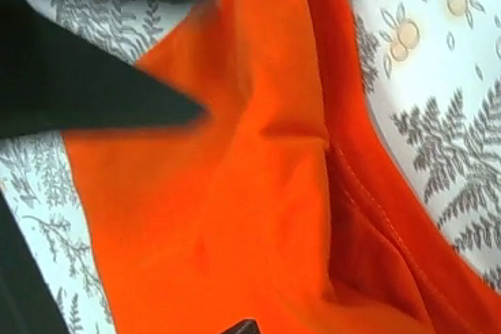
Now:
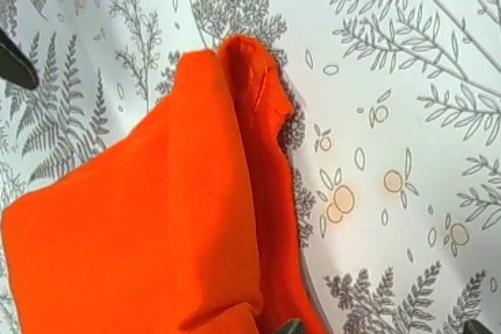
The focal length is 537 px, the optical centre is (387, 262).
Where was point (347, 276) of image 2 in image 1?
[415, 109]
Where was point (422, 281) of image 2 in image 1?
[493, 95]
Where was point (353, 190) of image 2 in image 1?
[417, 22]
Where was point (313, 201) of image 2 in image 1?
[377, 44]
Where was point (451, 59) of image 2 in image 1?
out of view
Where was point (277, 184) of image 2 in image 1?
[340, 30]
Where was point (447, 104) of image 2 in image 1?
out of view
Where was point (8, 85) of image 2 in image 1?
[59, 11]
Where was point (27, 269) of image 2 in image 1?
[92, 163]
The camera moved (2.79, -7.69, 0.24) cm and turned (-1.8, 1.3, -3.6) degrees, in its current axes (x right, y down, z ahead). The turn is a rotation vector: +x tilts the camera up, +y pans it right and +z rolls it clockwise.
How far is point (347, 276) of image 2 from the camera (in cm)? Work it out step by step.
Match in image 1: (415, 109)
Lens distortion: small
Without the rotation = (415, 109) rotated by (1.8, -1.3, 3.6) degrees = (413, 92)
Shift in y = 92 - 276 = -184 px
Pixels from centre = 92 - 262 = -170 px
Depth = (focal length * move down - pixels from centre * move ahead) / shift = (537 * (-7.69) - (-170) * 0.24) / (-184) = (-4129.53 - (-40.8)) / (-184) = -4088.73 / (-184) = 22.2 cm
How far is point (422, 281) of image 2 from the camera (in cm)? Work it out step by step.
Match in image 1: (493, 95)
Lens distortion: small
Without the rotation = (493, 95) rotated by (1.8, -1.3, 3.6) degrees = (492, 84)
Shift in y = 84 - 281 = -197 px
Pixels from centre = 84 - 262 = -178 px
Depth = (focal length * move down - pixels from centre * move ahead) / shift = (537 * (-7.69) - (-178) * 0.24) / (-197) = (-4129.53 - (-42.72)) / (-197) = -4086.81 / (-197) = 20.7 cm
